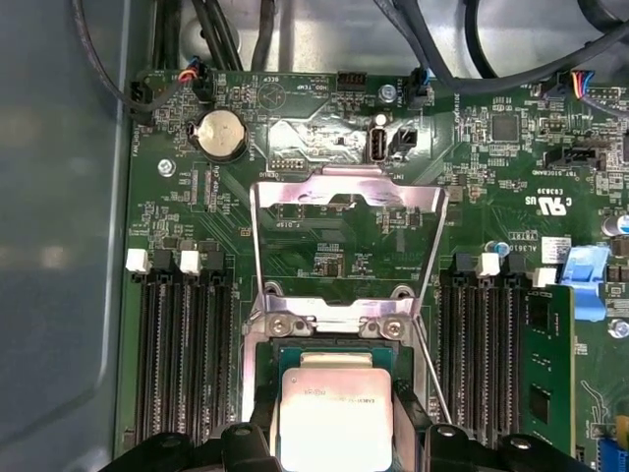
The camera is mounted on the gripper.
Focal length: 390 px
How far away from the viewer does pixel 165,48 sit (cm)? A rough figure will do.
The depth is 18 cm.

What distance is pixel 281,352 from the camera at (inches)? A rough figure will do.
I'd say 6 in.

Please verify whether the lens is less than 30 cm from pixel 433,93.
Yes.

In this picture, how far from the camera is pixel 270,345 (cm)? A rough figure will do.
Estimated at 16 cm.

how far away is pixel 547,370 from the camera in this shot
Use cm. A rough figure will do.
14 cm from the camera.

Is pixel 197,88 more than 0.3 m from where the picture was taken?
No.

